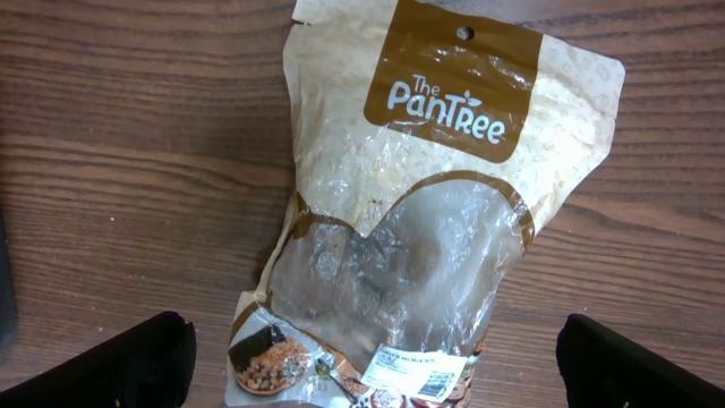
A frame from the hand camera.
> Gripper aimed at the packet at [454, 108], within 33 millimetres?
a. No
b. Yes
a
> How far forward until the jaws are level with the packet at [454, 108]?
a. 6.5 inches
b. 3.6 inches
b
